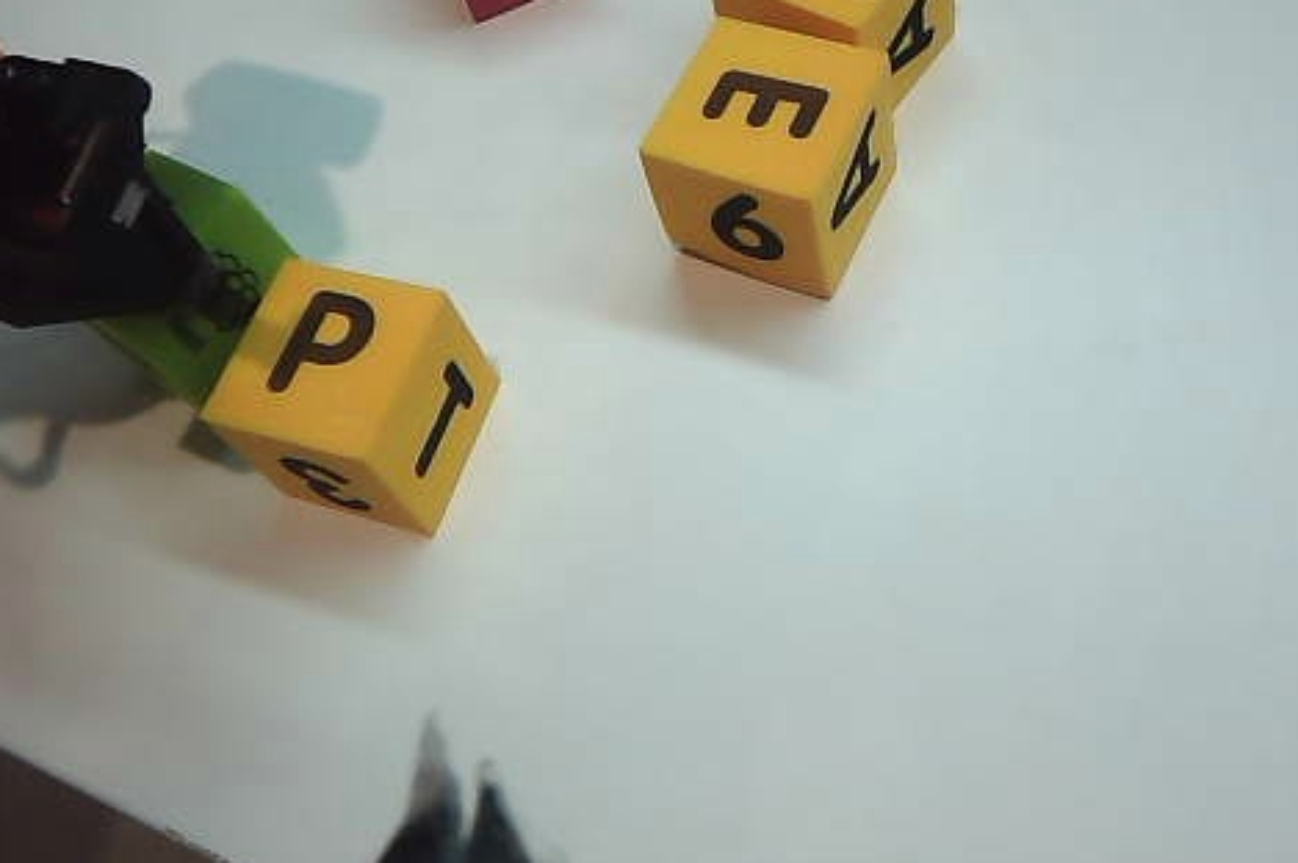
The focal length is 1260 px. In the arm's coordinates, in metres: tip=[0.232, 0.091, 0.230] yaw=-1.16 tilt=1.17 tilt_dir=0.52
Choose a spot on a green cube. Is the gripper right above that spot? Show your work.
Green cube: pixel (181, 347)
Going straight down, the gripper lands: below the picture
Error right in the picture ~ -0.144 m
Error up in the picture ~ 0.160 m
Picture right, in the arm's axes = (cos(yaw), sin(yaw)) = (cos(-1.16), sin(-1.16)) = (0.399, -0.917)
Picture up, in the arm's axes = (-sin(yaw), cos(yaw)) = (0.917, 0.399)
Move = error right * picture right + error up * picture up = -0.144 * (0.399, -0.917) + 0.160 * (0.917, 0.399) = (0.089, 0.196) m
Target = tip + move = (0.232, 0.091) + (0.089, 0.196) = (0.321, 0.287) m
Distance to move = sqrt(0.089**2 + 0.196**2) = 0.215 m
Lined up (within 0.02 m)? 0.215 >= 0.02, so no
